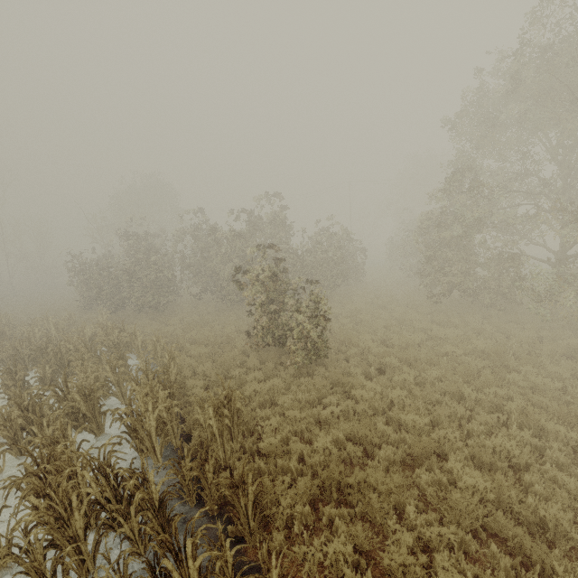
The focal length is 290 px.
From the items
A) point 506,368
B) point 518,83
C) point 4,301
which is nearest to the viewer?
point 506,368

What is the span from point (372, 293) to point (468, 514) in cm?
1553

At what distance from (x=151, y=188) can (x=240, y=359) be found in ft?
113

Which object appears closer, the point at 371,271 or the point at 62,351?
the point at 62,351

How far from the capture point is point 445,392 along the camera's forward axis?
8.34m

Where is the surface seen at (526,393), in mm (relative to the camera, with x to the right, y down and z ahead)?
(6479, 2851, 7898)

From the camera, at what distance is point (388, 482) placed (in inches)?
201

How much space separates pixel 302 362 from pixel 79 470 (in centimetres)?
621

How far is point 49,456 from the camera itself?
521 centimetres

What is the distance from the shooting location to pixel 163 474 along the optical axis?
6586 mm

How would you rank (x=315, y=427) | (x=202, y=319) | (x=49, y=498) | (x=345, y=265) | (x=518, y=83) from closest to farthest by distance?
(x=49, y=498)
(x=315, y=427)
(x=518, y=83)
(x=202, y=319)
(x=345, y=265)

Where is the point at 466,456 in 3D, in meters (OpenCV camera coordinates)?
(3.67, 3.46, 5.97)

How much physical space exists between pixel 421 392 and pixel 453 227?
30.8 feet

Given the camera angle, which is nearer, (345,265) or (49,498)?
(49,498)

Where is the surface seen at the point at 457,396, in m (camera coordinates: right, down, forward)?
(4.69, 2.98, 8.05)

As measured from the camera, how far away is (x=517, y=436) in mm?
6316

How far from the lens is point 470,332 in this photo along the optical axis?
1177 centimetres

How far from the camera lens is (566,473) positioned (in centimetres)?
516

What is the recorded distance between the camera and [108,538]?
17.5 ft

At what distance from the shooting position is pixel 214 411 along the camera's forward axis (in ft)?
20.5

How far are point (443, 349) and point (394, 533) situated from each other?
724 centimetres

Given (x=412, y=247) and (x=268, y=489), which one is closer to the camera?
(x=268, y=489)
